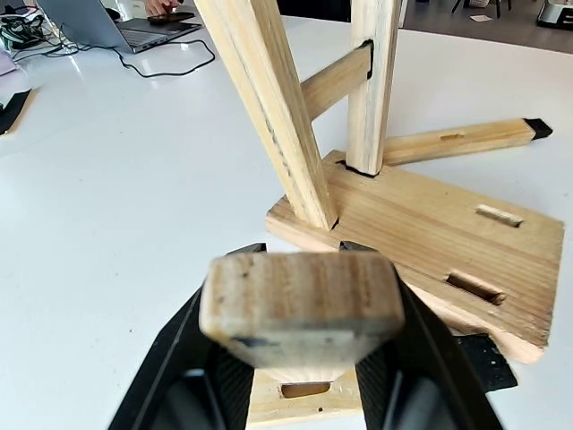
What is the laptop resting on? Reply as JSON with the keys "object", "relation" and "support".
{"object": "laptop", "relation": "on", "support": "table"}
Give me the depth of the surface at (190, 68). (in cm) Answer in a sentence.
The depth is 58.0 centimetres.
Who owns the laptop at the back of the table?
Can't tell from the photo.
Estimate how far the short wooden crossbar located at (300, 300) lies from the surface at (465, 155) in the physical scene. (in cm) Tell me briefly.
Estimated: 36.2 centimetres.
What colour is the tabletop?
The tabletop is white.
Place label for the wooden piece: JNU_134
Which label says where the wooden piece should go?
The wooden piece should go to JNU_134.
